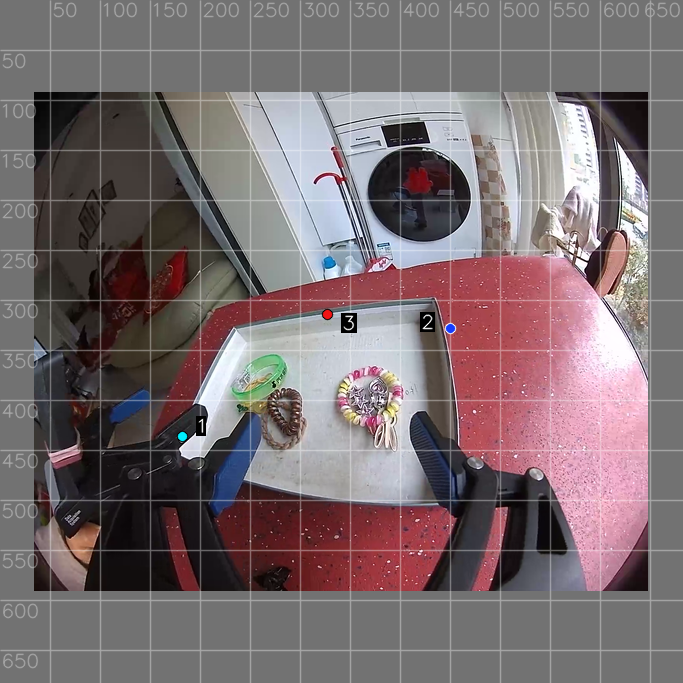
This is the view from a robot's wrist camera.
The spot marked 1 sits 13.5cm from the camera.
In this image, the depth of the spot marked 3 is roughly 29.4cm.
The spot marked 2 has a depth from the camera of 25.6cm.
